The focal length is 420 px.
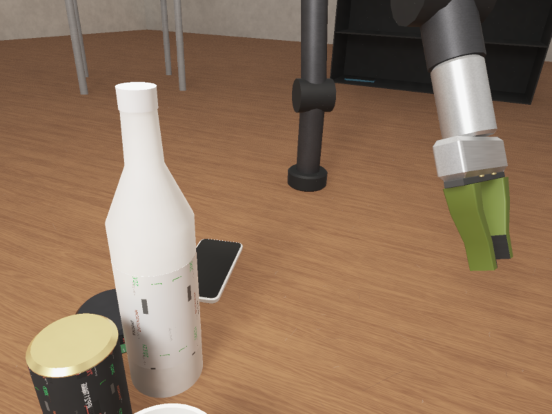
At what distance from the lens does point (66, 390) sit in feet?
1.00

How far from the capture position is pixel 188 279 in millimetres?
380

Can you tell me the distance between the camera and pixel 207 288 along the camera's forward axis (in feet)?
1.87

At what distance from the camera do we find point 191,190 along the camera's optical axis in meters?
0.87

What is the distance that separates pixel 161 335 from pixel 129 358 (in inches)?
2.37

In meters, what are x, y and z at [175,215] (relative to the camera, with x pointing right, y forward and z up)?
(-0.084, 0.351, -0.007)

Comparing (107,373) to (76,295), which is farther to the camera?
(76,295)

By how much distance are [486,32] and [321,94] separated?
4.978ft

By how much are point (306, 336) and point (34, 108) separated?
1.32 metres

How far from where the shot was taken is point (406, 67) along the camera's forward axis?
2096 mm

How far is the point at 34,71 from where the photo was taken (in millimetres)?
2016

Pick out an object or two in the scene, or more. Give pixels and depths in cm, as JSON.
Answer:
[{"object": "bottle", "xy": [154, 255], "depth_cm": 34.7}, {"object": "phone", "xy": [215, 267], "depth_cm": 61.3}]

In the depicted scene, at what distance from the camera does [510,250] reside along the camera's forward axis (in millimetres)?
394

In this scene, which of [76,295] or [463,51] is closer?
[463,51]

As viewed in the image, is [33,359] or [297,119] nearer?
[33,359]

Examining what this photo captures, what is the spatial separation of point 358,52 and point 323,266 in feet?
5.89

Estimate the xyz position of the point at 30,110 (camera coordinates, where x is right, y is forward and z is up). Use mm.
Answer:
(-815, 1385, 321)

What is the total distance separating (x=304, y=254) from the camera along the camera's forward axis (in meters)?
0.67
